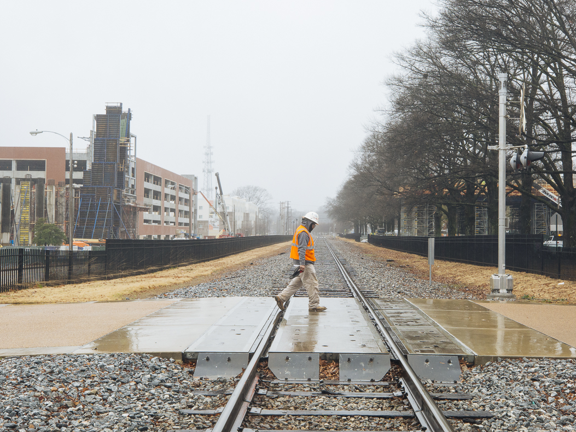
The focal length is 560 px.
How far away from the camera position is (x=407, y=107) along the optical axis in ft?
101

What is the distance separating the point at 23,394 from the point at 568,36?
21.4m

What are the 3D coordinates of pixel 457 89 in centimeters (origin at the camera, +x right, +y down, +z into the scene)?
(851, -635, 2756)

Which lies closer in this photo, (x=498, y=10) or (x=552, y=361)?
(x=552, y=361)

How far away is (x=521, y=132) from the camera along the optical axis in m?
14.3

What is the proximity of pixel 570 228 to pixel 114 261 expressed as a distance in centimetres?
2267

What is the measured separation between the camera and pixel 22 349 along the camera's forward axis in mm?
7999

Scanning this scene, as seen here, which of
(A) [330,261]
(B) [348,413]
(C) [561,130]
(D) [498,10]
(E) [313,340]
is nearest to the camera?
(B) [348,413]

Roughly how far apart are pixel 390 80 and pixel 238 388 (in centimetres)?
3121

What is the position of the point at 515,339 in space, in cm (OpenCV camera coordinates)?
(360, 197, 867)

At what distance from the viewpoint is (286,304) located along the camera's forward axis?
10.9 meters

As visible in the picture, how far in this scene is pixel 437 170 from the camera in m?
40.6

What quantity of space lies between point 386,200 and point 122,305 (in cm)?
4772

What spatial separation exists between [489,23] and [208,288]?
45.7 feet

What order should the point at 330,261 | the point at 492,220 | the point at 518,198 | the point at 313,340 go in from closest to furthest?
the point at 313,340, the point at 330,261, the point at 492,220, the point at 518,198

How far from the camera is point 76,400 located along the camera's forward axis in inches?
229

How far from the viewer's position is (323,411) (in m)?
5.46

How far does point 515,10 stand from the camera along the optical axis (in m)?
20.6

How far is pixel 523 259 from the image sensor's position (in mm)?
24250

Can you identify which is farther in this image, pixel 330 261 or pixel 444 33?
pixel 330 261

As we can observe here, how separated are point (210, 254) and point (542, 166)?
73.5 feet

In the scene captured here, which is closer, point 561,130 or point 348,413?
point 348,413

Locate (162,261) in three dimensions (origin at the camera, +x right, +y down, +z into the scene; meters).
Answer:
(-6.40, 2.32, 28.99)
